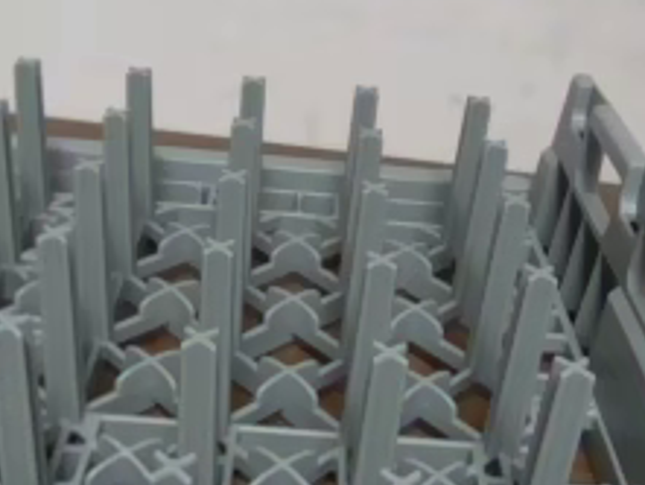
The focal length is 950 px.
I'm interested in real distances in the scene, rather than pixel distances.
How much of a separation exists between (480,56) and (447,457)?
30.7 centimetres

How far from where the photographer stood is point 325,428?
0.365 m

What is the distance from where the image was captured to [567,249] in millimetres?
449

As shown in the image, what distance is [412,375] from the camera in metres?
0.382

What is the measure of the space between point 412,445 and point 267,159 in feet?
0.738

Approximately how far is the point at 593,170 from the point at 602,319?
88mm

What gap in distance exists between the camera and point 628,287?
0.365 m

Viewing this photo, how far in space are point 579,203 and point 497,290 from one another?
8.3cm

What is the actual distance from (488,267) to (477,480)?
8.9cm

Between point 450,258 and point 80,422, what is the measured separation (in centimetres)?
21.2

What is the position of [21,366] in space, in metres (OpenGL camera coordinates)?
(-0.085, -0.035, -0.267)

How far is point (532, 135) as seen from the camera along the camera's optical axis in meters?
0.604

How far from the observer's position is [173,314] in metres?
0.425

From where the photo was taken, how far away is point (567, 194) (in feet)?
1.496

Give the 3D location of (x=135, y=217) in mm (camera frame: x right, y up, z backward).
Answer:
(-94, 12, -478)

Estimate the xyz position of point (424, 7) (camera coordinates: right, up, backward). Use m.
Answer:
(0.060, 0.138, -0.572)

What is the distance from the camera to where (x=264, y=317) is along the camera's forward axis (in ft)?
1.425

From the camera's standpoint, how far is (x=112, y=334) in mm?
404
